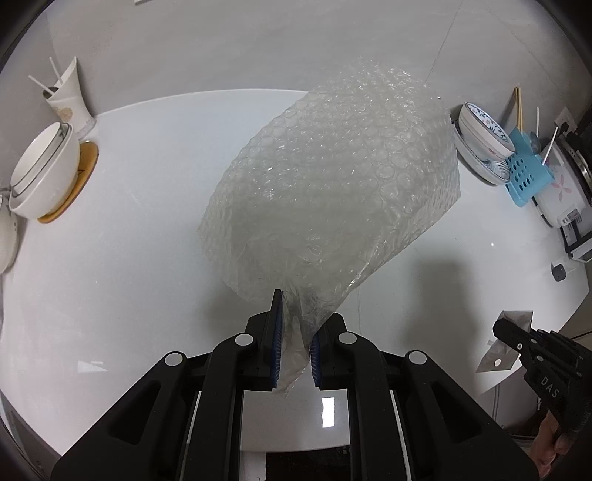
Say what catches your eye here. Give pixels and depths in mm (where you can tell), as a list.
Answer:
- white table (130, 241): 224 mm
- white appliance (559, 185)

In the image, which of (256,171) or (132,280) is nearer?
(256,171)

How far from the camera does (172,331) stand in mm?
192

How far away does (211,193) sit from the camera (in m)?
0.261

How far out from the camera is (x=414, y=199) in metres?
0.100

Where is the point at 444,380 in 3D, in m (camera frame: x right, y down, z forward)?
(0.046, 0.042, 0.048)

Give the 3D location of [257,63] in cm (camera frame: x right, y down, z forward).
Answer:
(-6.5, -32.4, 31.2)

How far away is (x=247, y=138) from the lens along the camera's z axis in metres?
0.303

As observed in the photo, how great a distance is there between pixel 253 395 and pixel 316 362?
0.152 metres

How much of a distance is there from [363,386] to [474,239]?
1.161ft

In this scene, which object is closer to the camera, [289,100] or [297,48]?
[297,48]

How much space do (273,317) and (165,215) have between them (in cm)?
22.1

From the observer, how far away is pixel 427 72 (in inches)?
11.61

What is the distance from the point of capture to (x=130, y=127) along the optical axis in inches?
12.13

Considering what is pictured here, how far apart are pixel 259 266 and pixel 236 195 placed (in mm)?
46

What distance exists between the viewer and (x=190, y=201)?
25.3 cm

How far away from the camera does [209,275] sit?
22.0 cm

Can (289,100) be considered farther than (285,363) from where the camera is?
Yes
